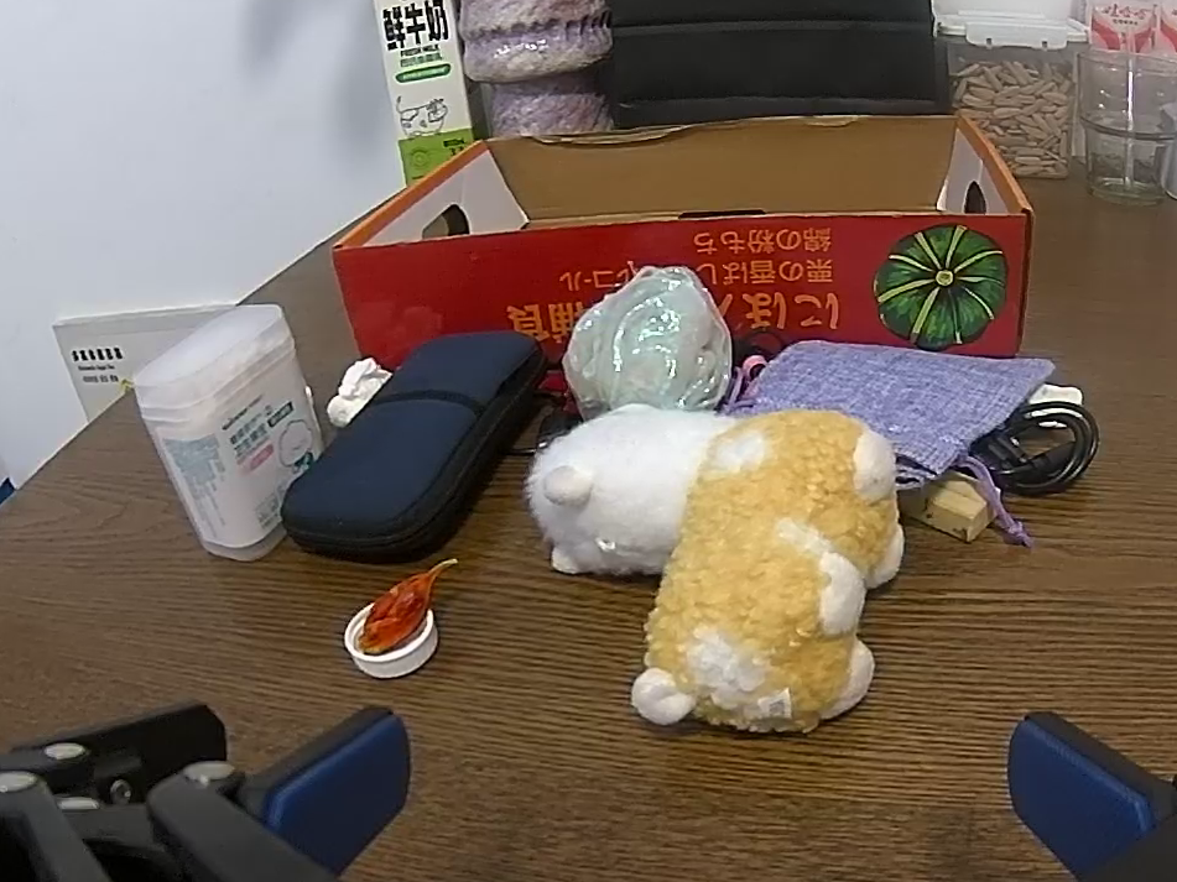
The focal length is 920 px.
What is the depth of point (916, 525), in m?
0.32
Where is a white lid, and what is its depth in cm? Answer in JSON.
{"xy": [246, 335], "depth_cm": 31.4}
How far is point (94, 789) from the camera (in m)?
0.12
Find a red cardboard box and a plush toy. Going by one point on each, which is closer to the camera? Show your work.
Red cardboard box: at (871, 229), depth: about 37.9 cm
Plush toy: at (788, 513), depth: about 24.4 cm
Comparison: 24.4 < 37.9
Answer: plush toy
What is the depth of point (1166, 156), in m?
0.61
